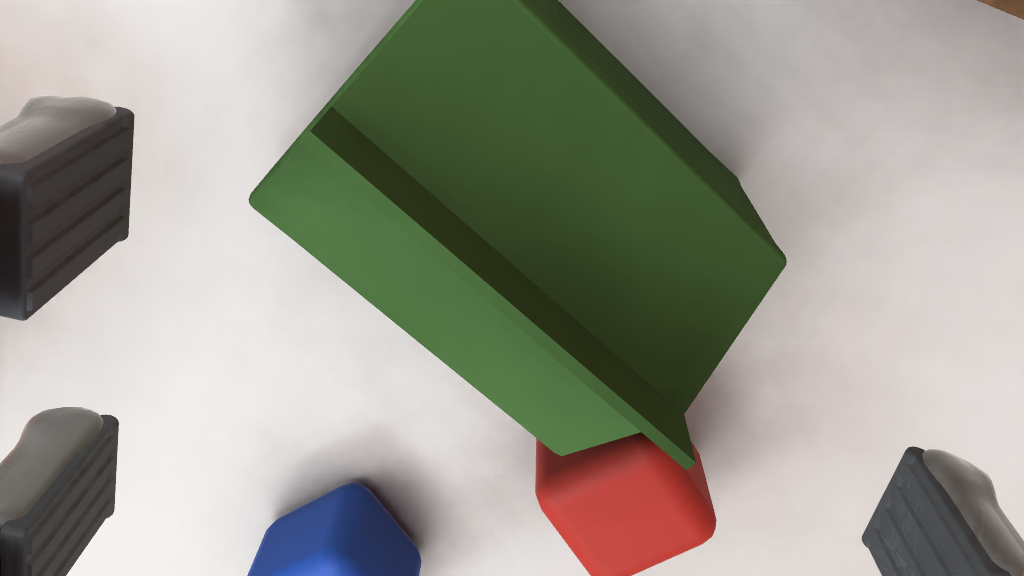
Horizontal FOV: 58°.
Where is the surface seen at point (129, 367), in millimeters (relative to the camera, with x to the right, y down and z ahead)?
(-98, 20, 235)

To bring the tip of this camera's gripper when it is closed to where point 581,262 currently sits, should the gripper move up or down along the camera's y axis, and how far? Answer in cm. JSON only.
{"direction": "up", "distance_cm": 2.5}

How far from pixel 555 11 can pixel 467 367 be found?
6.9 cm

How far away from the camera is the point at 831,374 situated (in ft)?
0.752

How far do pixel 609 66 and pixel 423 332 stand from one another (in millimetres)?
61

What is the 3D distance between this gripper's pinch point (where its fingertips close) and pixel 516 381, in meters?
0.018

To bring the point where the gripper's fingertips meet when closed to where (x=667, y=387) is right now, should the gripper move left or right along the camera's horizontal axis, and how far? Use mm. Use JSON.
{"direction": "right", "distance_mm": 26}

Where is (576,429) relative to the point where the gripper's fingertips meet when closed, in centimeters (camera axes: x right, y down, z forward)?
(1.2, 0.6, 2.2)

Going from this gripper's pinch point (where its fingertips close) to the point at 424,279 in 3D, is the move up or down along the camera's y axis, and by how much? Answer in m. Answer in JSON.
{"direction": "up", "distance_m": 0.022}

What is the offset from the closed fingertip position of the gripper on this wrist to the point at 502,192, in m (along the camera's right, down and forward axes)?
(-0.002, -0.036, -0.006)

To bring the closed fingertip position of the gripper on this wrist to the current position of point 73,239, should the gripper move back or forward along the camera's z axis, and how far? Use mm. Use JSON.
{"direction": "back", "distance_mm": 32}

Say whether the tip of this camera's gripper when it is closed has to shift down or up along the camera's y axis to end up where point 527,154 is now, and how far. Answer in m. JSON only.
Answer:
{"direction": "up", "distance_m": 0.042}

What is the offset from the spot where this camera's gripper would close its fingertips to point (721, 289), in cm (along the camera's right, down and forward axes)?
(3.6, -2.0, 0.8)

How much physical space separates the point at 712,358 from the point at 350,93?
0.076m

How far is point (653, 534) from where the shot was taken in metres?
0.209

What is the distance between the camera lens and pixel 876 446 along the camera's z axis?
23.8cm

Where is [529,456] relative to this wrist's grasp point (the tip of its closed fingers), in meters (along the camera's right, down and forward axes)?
(0.004, 0.024, 0.090)

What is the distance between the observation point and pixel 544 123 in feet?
0.491

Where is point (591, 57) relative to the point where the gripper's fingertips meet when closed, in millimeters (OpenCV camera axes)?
(14, -62, 11)

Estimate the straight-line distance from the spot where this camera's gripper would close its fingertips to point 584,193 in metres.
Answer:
0.038
